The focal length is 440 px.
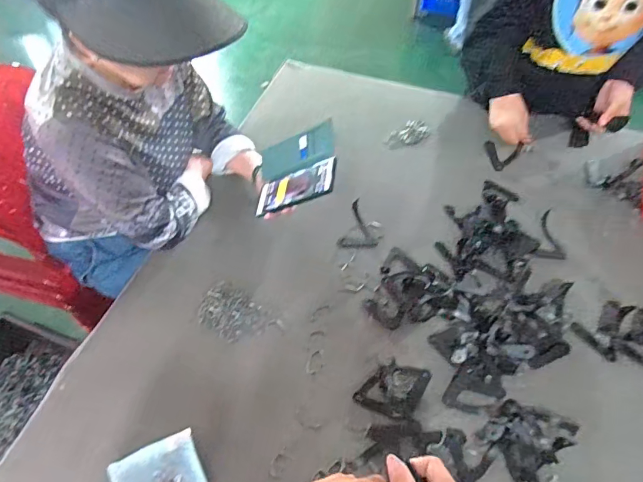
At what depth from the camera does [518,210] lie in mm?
926

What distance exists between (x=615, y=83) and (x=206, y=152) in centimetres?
84.9

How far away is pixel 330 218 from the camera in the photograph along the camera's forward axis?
0.895 meters

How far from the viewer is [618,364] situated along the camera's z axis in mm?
715

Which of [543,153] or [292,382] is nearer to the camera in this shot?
[292,382]

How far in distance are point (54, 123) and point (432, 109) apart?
85.6cm

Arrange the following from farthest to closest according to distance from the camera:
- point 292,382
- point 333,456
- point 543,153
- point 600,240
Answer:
point 543,153 → point 600,240 → point 292,382 → point 333,456

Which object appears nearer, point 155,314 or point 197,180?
point 155,314

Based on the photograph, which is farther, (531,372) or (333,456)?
(531,372)

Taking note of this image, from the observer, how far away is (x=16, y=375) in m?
0.824

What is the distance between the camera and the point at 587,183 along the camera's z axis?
3.093 ft

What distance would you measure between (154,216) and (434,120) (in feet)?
2.310

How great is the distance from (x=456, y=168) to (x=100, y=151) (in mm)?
720

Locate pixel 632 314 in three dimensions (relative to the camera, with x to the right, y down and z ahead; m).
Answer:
(0.509, 0.122, 0.761)

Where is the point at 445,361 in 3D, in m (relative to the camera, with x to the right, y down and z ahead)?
(0.194, 0.191, 0.711)

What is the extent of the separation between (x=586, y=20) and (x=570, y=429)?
71.4 cm

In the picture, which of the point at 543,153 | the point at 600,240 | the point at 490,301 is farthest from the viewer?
the point at 543,153

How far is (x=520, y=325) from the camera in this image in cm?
73.3

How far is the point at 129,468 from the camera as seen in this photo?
597 mm

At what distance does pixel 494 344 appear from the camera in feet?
2.362

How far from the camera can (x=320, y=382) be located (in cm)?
69.9

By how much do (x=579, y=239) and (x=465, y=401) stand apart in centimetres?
40.3

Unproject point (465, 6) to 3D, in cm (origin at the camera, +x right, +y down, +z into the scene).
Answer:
(80.0, -131.2, 252.0)
